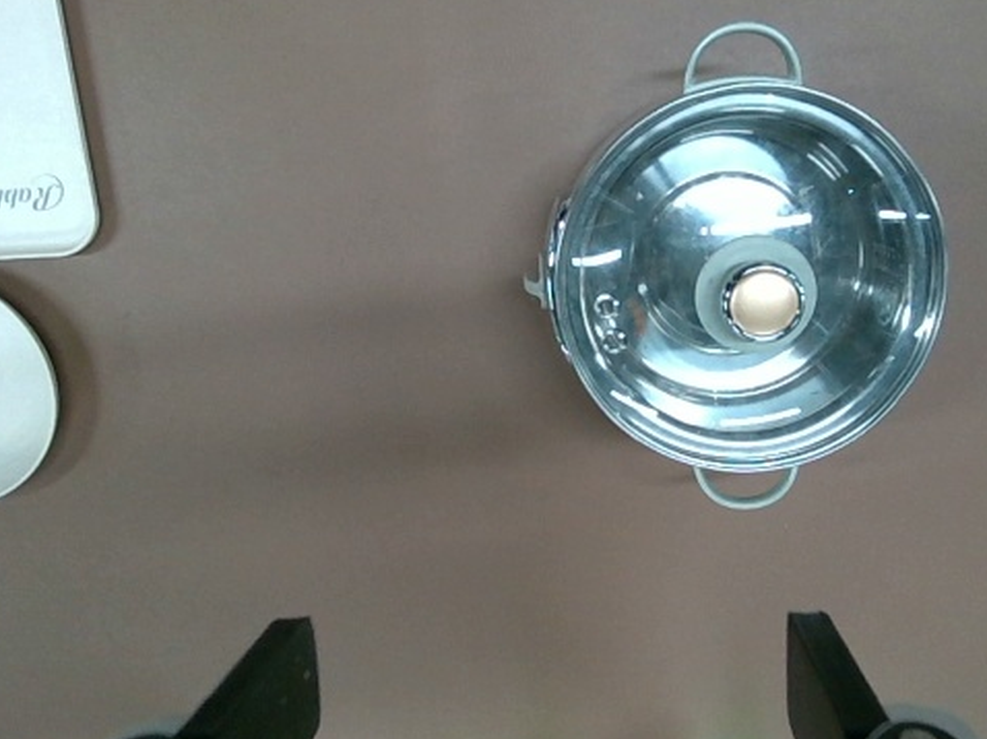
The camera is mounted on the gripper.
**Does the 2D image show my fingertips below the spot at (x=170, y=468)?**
yes

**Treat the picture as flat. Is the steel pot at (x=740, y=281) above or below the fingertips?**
above

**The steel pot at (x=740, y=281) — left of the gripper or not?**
no

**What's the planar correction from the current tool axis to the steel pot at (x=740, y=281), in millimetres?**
right: 89 millimetres / up: 58 millimetres

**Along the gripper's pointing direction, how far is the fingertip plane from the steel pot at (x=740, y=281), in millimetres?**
approximately 292 millimetres

